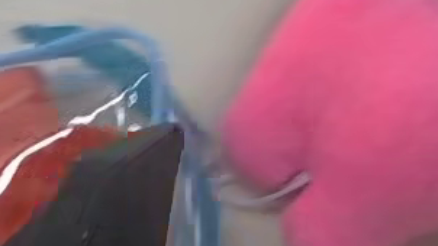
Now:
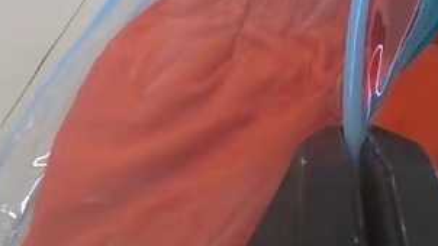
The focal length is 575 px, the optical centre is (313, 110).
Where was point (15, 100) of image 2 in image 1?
out of view
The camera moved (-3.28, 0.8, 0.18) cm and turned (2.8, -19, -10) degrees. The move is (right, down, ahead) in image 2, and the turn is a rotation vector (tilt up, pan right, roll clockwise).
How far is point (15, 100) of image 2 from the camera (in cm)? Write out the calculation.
Same point in image 1: out of view, so can't triangulate
Depth ≈ 31.5 cm
